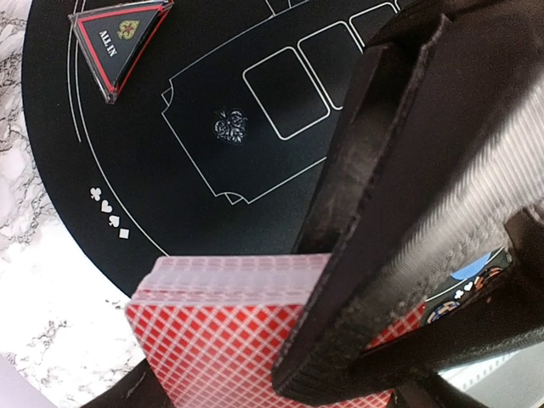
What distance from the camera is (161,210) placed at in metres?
0.168

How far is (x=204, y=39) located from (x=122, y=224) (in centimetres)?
12.5

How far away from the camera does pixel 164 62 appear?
0.140 meters

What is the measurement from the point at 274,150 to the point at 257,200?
31 mm

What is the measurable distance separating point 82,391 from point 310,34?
1.307 ft

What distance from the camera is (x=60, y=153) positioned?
0.494 feet

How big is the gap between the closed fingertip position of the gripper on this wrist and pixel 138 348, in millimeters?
178

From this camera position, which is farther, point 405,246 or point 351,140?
point 351,140

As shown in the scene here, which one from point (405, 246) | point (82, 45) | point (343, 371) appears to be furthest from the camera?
point (82, 45)

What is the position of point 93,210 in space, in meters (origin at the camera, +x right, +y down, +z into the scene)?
(-0.123, 0.000, 0.165)

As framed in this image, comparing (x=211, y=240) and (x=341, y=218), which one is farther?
(x=211, y=240)

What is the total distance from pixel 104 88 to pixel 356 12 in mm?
154

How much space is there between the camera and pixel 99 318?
19.5cm

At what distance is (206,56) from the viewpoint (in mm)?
141

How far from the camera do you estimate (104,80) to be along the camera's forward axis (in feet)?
0.444

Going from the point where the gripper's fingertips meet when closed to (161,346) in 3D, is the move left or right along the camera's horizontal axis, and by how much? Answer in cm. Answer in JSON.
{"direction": "left", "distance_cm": 2.8}

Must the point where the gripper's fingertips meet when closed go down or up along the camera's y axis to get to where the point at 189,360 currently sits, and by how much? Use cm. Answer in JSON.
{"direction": "up", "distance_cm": 1.7}

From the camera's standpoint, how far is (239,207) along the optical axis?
17.0 cm

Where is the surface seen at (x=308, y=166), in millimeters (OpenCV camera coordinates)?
(18, -25, 165)

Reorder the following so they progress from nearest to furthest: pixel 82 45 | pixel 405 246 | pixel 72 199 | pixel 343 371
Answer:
pixel 405 246 → pixel 343 371 → pixel 82 45 → pixel 72 199

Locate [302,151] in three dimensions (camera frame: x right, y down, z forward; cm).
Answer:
(1.4, -3.3, 16.2)

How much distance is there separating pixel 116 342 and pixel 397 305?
250 millimetres

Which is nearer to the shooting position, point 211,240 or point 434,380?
point 434,380

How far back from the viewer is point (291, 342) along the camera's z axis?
53 millimetres

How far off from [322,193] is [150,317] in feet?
0.156

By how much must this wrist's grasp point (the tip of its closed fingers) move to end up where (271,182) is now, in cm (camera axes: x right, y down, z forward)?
(-0.4, -6.9, 7.4)

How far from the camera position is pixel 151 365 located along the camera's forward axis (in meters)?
0.062
